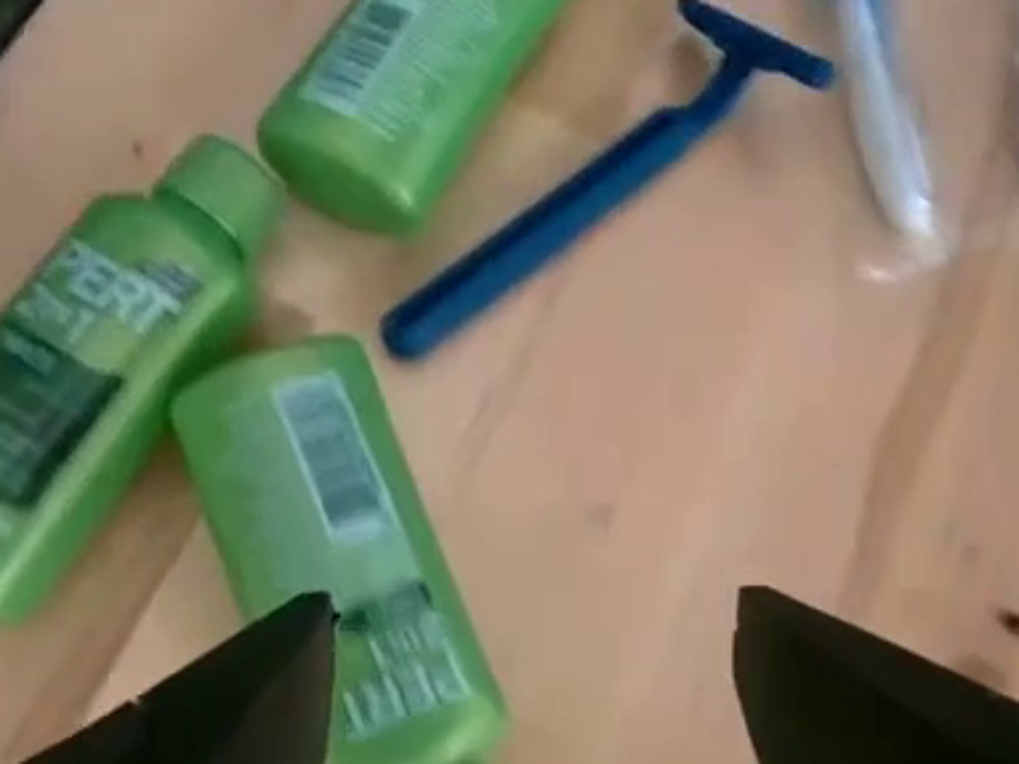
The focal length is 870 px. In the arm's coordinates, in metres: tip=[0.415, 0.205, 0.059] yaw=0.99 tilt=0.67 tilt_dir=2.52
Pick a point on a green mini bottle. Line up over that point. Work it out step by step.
Green mini bottle: pixel (381, 110)
Spot straight below the gripper: (508, 668)
Gap right in the picture: about -0.028 m
Gap up in the picture: about 0.106 m
Picture right, in the arm's axes = (cos(yaw), sin(yaw)) = (cos(0.99), sin(0.99)) = (0.549, 0.836)
Picture up, in the arm's axes = (-sin(yaw), cos(yaw)) = (-0.836, 0.549)
Move = gap right * picture right + gap up * picture up = -0.028 * (0.549, 0.836) + 0.106 * (-0.836, 0.549) = (-0.104, 0.035) m
Goal = tip + move = (0.415, 0.205) + (-0.104, 0.035) = (0.311, 0.240) m
Length of the move = sqrt((-0.104)^2 + 0.035^2) = 0.110 m
Lined up before the move (within 0.02 m)? 0.110 >= 0.02, so no
